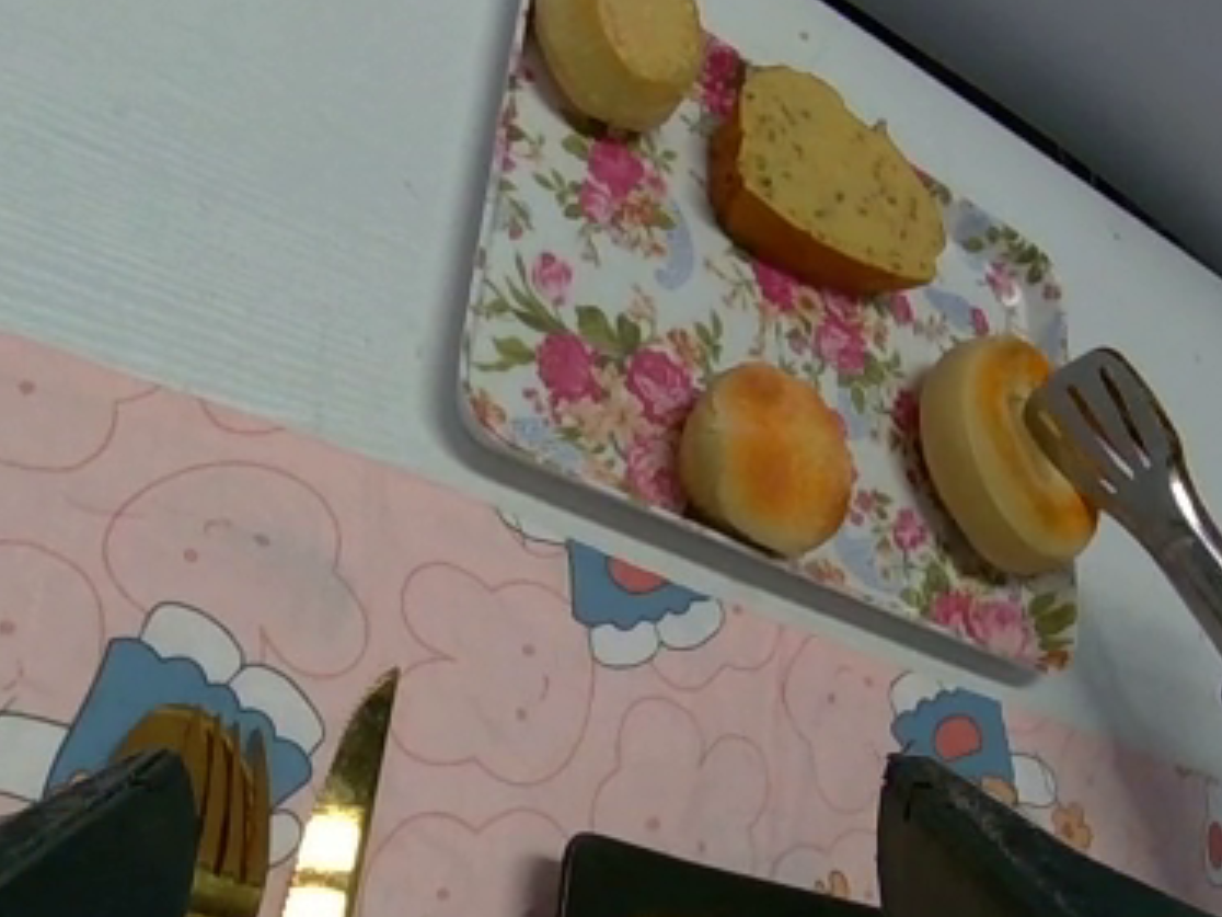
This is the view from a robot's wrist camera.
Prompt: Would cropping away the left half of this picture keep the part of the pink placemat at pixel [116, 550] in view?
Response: no

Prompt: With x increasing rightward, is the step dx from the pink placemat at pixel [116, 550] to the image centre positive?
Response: yes

